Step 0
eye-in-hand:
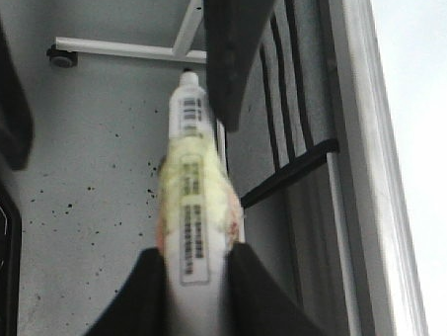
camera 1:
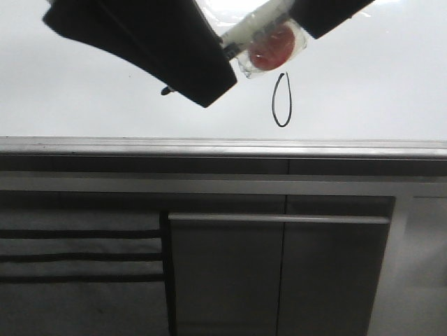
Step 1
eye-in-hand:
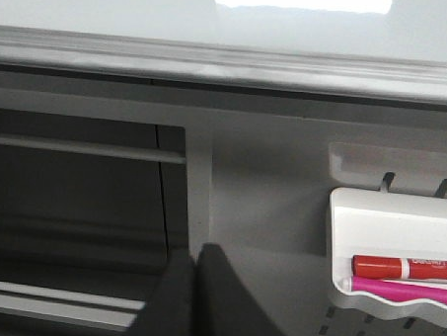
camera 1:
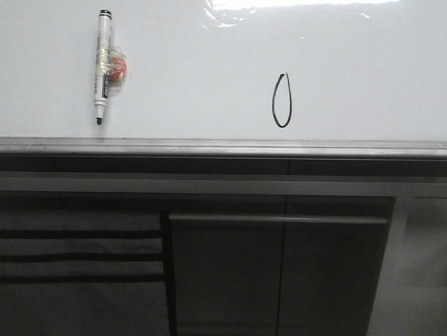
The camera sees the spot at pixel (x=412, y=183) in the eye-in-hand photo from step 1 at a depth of 36.2 centimetres.
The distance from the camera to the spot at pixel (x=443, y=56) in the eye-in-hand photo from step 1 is 24.9 centimetres.
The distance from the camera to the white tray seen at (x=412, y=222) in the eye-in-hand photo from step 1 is 37.4 centimetres.
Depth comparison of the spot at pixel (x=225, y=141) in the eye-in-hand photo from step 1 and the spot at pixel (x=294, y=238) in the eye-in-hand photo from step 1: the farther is the spot at pixel (x=294, y=238) in the eye-in-hand photo from step 1.
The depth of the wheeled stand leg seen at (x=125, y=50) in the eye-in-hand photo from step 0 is 112.1 centimetres.
